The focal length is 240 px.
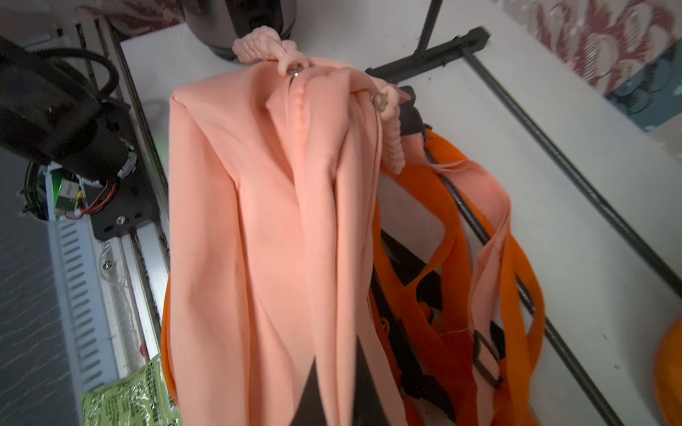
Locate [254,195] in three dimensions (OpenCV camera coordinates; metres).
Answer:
(-0.042, -0.007, 0.119)

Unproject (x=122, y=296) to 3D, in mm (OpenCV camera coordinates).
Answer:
(-252, 94, 278)

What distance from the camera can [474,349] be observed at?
0.215 m

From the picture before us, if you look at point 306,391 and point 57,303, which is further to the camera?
point 57,303

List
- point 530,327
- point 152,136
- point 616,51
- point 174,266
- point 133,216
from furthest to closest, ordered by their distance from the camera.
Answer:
point 616,51 → point 152,136 → point 133,216 → point 530,327 → point 174,266

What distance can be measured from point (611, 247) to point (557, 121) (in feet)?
0.664

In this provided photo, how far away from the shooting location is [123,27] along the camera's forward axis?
1.516ft

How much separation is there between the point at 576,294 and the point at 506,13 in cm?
52.5

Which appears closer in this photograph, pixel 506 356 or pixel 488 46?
pixel 506 356

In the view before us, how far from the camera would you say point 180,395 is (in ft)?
0.364

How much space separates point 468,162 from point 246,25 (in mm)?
357

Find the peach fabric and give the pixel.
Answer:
(258,222)

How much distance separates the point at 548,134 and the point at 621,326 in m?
0.268

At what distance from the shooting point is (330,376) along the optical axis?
0.072 meters

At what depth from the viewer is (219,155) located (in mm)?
126

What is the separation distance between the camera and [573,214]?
341mm

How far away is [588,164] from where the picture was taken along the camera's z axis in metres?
0.373

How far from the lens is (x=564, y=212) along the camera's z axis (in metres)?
0.342
